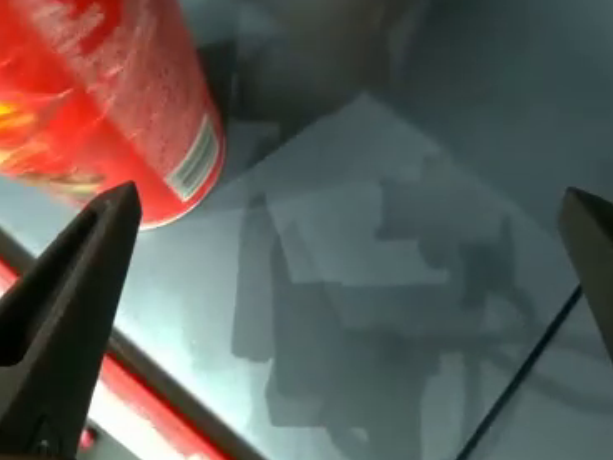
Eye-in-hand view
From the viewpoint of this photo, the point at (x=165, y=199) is 8 in away.
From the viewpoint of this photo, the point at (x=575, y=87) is 9 in away.
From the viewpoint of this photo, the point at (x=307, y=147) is 9 in away.
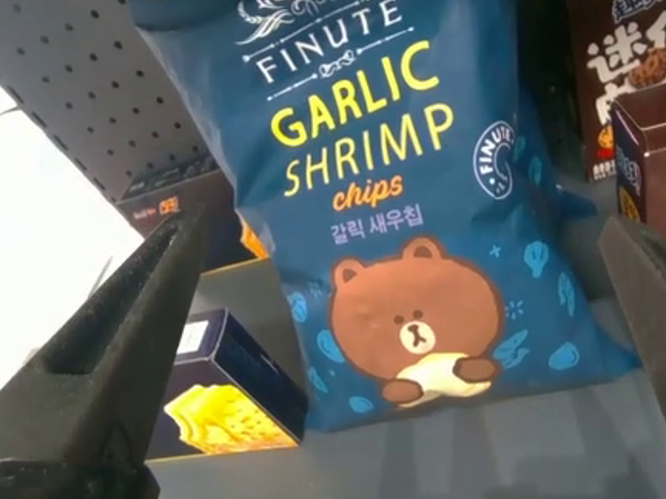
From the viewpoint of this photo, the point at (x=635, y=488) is 9 in away.
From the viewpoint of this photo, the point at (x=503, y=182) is 9 in away.
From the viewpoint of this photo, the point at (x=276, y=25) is 9 in away.
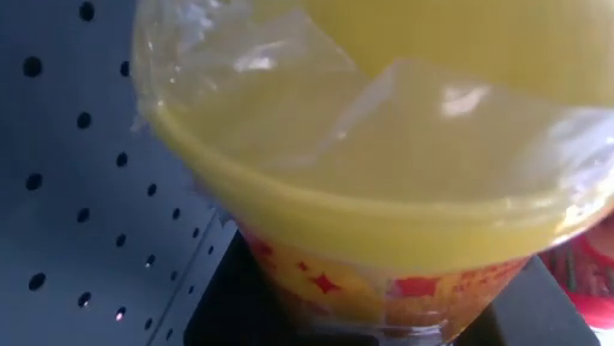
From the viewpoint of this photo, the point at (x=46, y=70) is 5 in away.
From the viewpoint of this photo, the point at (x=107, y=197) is 6 in away.
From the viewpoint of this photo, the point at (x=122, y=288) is 7 in away.
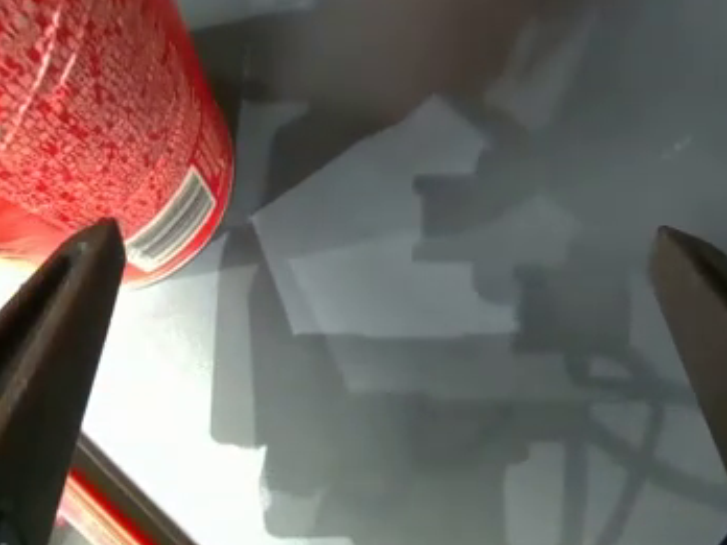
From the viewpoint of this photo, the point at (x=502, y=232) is 8 in away.
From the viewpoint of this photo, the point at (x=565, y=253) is 8 in away.
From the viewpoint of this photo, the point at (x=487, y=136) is 8 in away.
